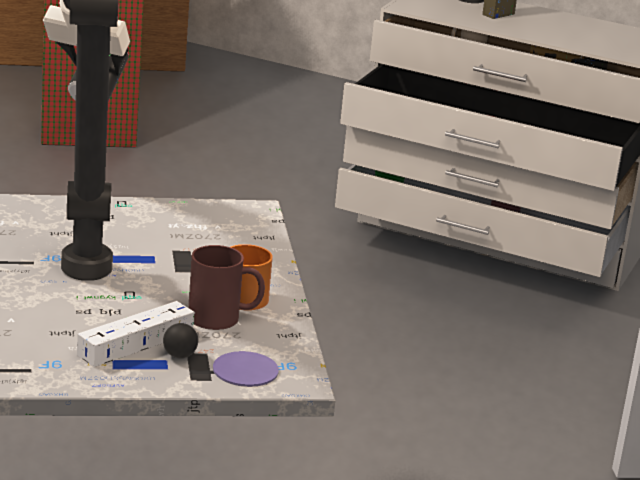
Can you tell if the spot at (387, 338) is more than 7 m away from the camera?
No.
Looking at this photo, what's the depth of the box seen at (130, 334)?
2.48 m.
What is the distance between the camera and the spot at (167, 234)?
2.88 m.
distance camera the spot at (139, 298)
2.66 m.
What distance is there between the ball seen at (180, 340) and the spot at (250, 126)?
2.60 m.
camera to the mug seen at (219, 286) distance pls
2.56 m.
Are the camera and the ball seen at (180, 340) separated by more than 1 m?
Yes.
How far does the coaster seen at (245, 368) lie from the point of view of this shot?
2.49 m.
